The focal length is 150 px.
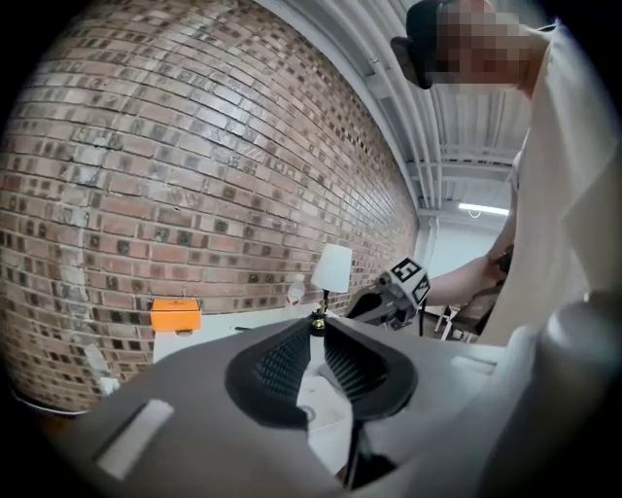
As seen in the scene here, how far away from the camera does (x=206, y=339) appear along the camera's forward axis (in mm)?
342
